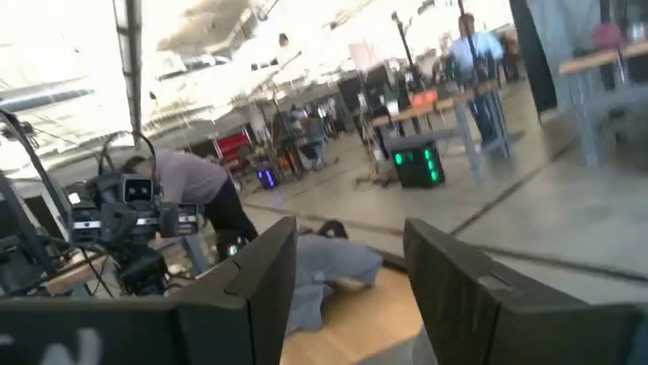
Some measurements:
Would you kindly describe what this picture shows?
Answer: The picture shows a tilted, slightly blurred view past two dark gripper fingers towards a grey cloth on a wooden surface, with people and equipment in a large, bright workspace beyond.
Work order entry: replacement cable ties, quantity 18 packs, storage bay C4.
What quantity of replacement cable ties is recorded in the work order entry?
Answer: The recorded quantity is 18 packs.
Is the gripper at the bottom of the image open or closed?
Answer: The gripper is open, with a gap between its two fingers.
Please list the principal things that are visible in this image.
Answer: Visible are a black gripper, a grey cloth, tables, people, computer equipment with coloured lights, and a concrete floor.
Okay, the spot at (111, 345) versus the spot at (238, 32): which one's closer to the camera? Tell me briefly.
Answer: the spot at (111, 345)
How far does the point near (334, 266) lie from the point of view of this shot in meters? Tell me briefly.
Answer: Depth: 0.5 m.
